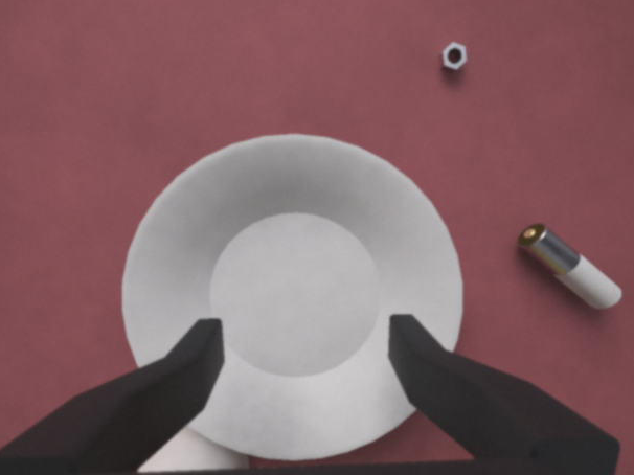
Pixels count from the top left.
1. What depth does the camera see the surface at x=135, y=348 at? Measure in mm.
Roughly 140mm from the viewpoint.
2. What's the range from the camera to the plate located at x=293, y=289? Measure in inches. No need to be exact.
Maybe 6in.
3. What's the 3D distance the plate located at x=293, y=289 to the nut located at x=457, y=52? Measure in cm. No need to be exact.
Roughly 13cm in a straight line.
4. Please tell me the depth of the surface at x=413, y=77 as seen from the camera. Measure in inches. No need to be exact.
6in from the camera.
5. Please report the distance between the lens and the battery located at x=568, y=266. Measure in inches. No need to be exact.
6in.
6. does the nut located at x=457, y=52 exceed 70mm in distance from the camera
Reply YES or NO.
YES
